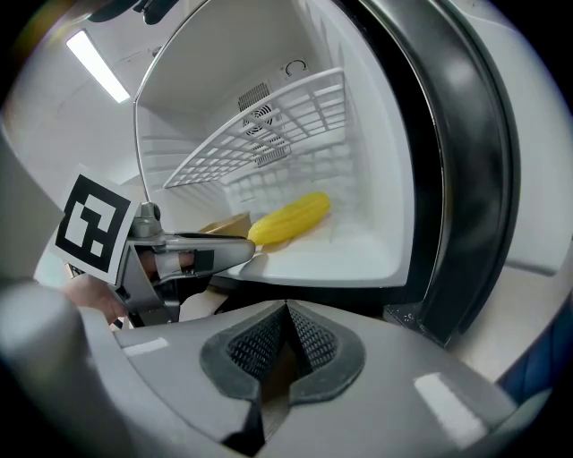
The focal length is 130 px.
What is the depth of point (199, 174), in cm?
25.9
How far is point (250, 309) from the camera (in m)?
0.092
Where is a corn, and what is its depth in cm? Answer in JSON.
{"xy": [295, 218], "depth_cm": 19.1}
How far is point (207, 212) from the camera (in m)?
0.329
